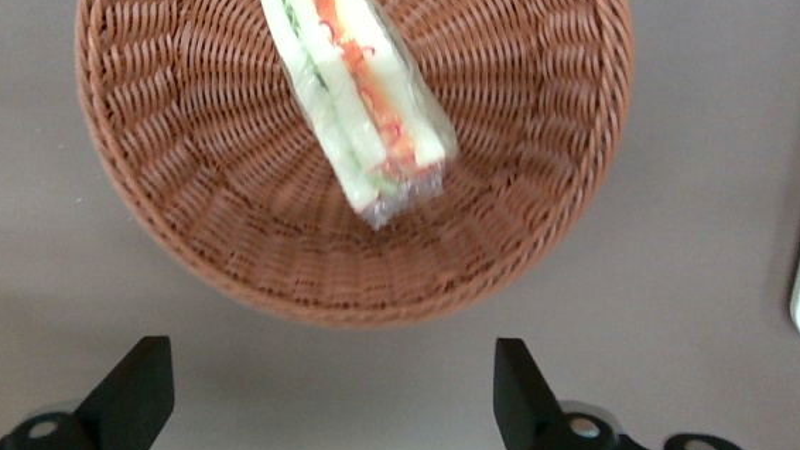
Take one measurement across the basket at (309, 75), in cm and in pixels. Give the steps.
True size ≈ 29.0 cm
Endpoints: (78, 75), (629, 75)
Size in the image = 629 - 78 = 551 px
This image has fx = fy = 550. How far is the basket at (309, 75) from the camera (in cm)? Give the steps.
Depth = focal length · true size / size in the image = 550 · 29.0 / 551 = 28.9 cm
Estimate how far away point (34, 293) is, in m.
0.400
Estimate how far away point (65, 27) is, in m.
0.337
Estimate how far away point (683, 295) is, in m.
0.386
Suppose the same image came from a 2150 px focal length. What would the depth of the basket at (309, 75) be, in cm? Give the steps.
Depth = focal length · true size / size in the image = 2150 · 29.0 / 551 = 113.2 cm
